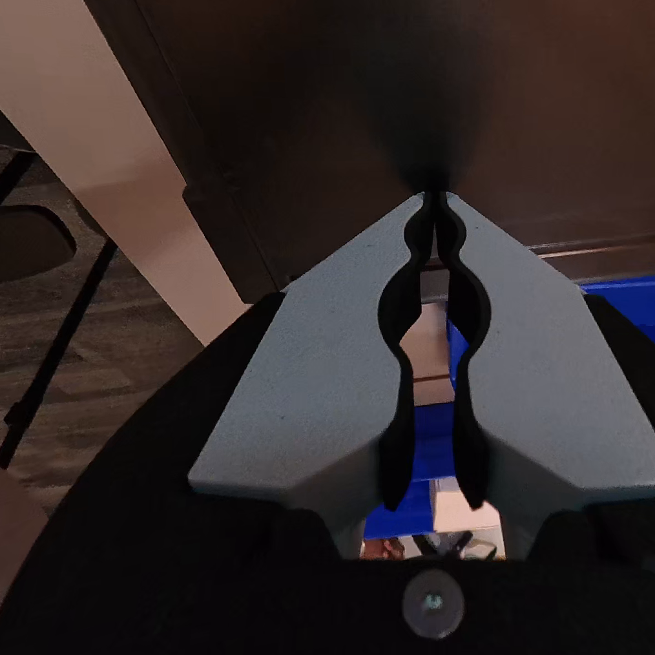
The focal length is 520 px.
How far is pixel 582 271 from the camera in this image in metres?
0.17

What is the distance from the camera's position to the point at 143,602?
0.06 meters

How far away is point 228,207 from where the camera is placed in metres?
0.16

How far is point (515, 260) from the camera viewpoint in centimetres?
9.7

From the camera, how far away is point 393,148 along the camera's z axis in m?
0.14

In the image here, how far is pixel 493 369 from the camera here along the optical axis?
0.08 m

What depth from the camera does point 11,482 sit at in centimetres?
33.0

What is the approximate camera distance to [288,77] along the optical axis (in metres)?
0.12

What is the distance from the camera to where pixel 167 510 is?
0.07 m
